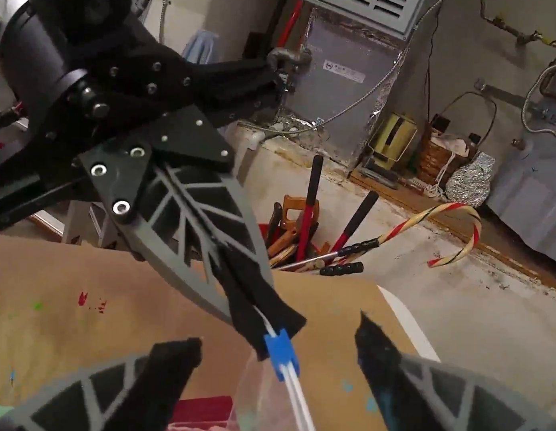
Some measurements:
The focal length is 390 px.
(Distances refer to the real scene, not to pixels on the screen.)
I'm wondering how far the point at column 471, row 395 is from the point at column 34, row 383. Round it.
approximately 0.24 metres
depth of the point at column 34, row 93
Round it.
approximately 0.16 metres
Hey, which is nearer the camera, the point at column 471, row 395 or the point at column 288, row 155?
the point at column 471, row 395
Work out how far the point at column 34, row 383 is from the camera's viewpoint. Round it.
approximately 0.21 metres
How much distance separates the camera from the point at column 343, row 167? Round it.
approximately 1.35 metres
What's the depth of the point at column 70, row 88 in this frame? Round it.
approximately 0.15 metres
